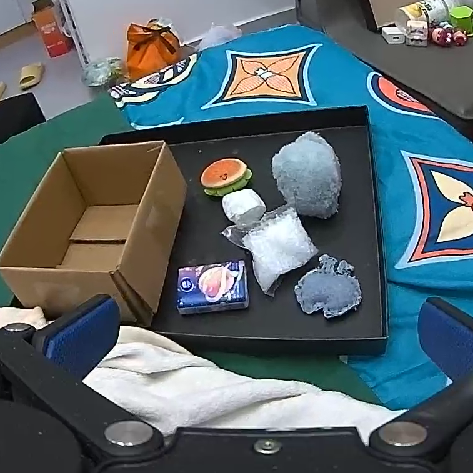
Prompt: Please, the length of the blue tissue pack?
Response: 7.3 centimetres

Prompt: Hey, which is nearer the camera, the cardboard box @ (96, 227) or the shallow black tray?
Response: The shallow black tray

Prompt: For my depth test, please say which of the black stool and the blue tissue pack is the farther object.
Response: The black stool

